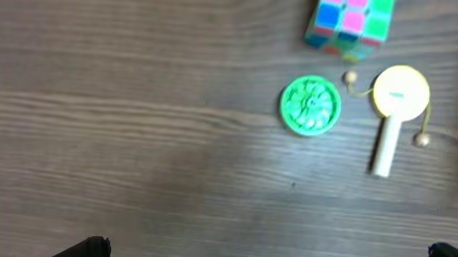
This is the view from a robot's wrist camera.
**Question:** If the round green ridged disc at pixel x=310, y=101 must leave the photo by the nearest side, which way does it travel, right or left?
Options: left | right
**Answer:** right

**Question:** Suppose the picture is drawn on a screen starting at its top row. Which shows up first, the white handle at pixel x=387, y=142 or the multicoloured puzzle cube at pixel x=347, y=31?
Options: the white handle | the multicoloured puzzle cube
**Answer:** the multicoloured puzzle cube

**Question:** To set a cup at the far right of the pair in the image, next to which object should it go, the round green ridged disc at pixel x=310, y=101 or the white handle at pixel x=387, y=142?
Options: the round green ridged disc | the white handle
**Answer:** the white handle

**Question:** Placing a thin print of this photo face up on a lightbox and looking down, which side would the multicoloured puzzle cube at pixel x=347, y=31 appear on: right or left?
Options: left | right
**Answer:** right

